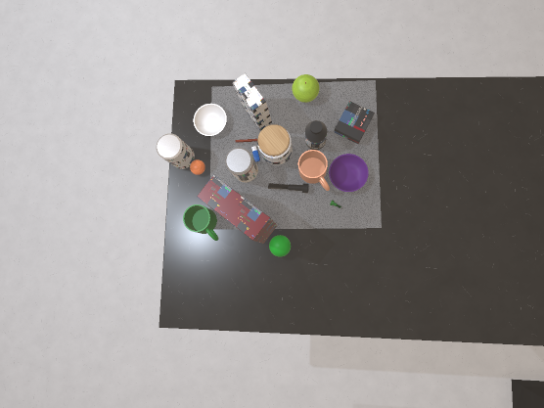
**Question:** What is the depth value of the box located at <353, 122>?
A: 456.2 centimetres B: 111.3 centimetres C: 225.4 centimetres
**Answer:** B

**Question:** What is the depth value of the mug located at <200, 219>?
A: 114.9 centimetres B: 414.9 centimetres C: 218.4 centimetres
**Answer:** A

**Question:** What is the depth value of the can located at <175, 151>?
A: 50.8 centimetres B: 105.6 centimetres
**Answer:** B

**Question:** What is the depth value of the spot at pixel <190, 220>?
A: 413.4 centimetres B: 113.1 centimetres C: 59.1 centimetres D: 216.2 centimetres
**Answer:** B

**Question:** What is the depth value of the spot at pixel <361, 107>?
A: 111.7 centimetres B: 25.5 centimetres C: 53.4 centimetres D: 233.6 centimetres
**Answer:** A

